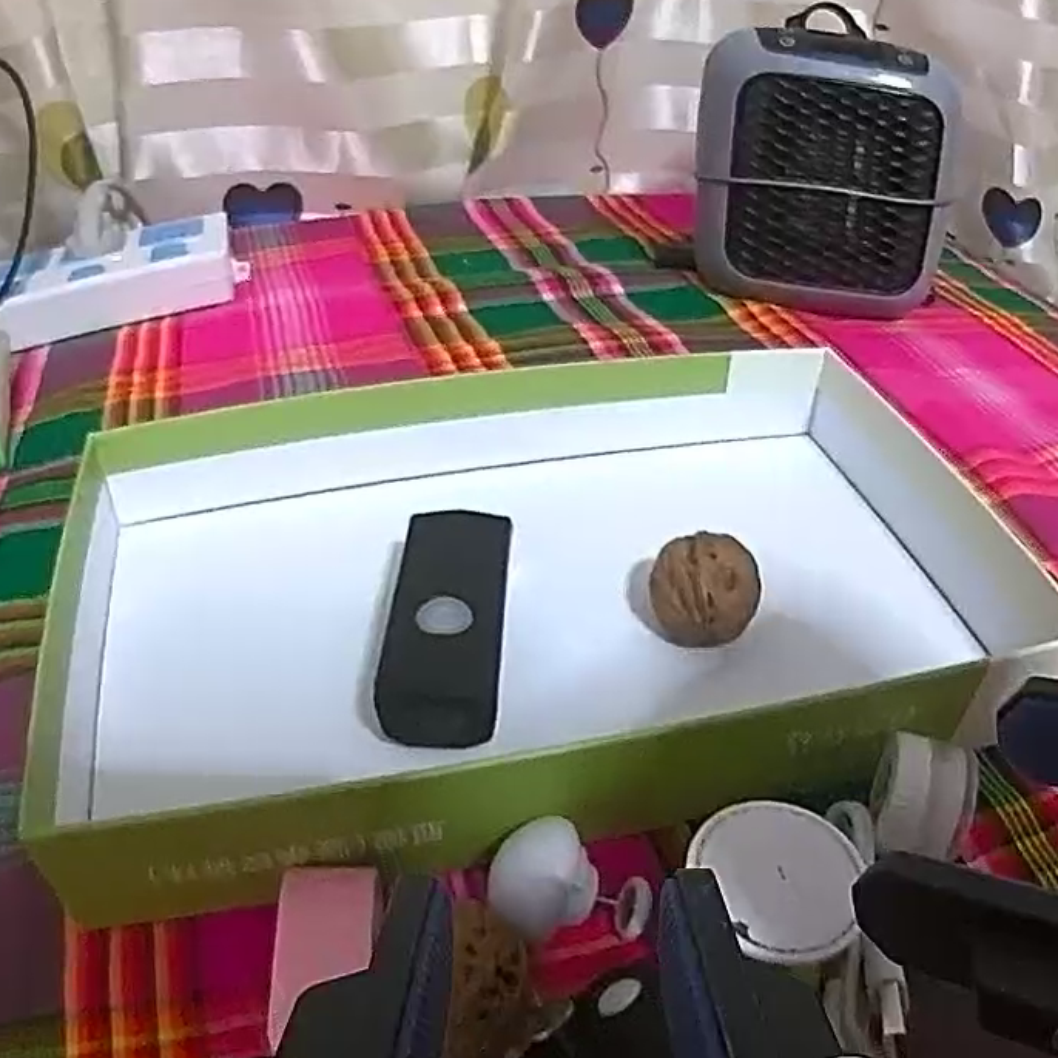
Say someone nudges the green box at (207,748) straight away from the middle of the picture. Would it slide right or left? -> left
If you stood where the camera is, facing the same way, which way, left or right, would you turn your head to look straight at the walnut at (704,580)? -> right
